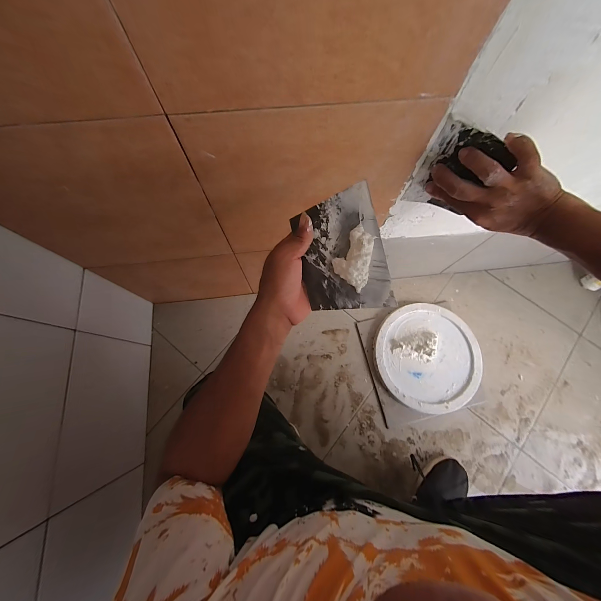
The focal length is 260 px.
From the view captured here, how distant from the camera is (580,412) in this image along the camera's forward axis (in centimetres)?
74.4

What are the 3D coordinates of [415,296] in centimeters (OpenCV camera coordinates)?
(36.3, -1.3, 80.8)

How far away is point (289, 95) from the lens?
9.48 inches

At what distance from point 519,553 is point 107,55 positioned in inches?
27.94

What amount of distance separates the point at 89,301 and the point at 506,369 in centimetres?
108.9

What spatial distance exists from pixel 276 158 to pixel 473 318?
0.794 metres

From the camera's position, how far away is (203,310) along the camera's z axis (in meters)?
0.761

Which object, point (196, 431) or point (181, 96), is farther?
point (196, 431)

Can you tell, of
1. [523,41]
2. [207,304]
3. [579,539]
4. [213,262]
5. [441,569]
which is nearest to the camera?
[441,569]

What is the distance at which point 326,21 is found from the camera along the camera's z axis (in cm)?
19.3

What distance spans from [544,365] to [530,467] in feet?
0.950

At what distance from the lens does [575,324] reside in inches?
32.00

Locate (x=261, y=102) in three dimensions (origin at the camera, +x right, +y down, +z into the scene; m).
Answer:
(-0.037, -0.189, 0.244)

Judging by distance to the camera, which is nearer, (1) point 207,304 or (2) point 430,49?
(2) point 430,49

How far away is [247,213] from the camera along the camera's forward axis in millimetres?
405

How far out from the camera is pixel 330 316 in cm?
78.1

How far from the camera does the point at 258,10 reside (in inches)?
7.23

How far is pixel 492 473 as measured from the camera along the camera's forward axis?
0.681 m

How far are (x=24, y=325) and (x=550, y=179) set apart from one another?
76.4cm

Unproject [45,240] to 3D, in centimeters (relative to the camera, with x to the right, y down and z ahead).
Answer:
(-43.3, -10.3, 43.5)

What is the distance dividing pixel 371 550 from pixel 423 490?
520mm

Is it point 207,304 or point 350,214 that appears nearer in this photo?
point 350,214

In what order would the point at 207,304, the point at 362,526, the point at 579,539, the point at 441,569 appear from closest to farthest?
the point at 441,569 → the point at 362,526 → the point at 579,539 → the point at 207,304
